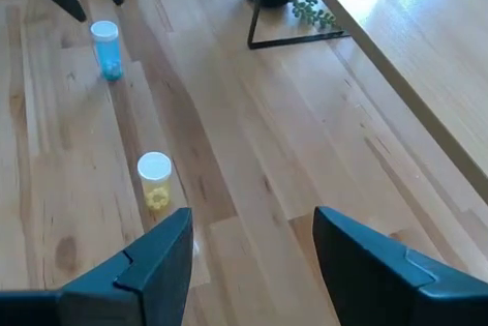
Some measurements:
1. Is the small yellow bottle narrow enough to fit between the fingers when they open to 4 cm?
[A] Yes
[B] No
A
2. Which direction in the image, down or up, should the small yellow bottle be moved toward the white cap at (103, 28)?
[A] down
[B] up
B
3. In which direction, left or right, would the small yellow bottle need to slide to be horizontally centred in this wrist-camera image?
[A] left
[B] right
B
